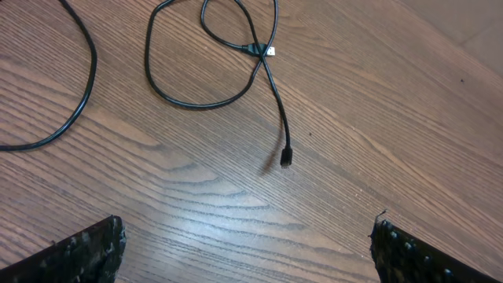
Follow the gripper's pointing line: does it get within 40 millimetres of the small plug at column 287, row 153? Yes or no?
No.

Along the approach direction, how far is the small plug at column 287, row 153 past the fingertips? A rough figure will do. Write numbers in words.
One hundred seventy-eight millimetres.

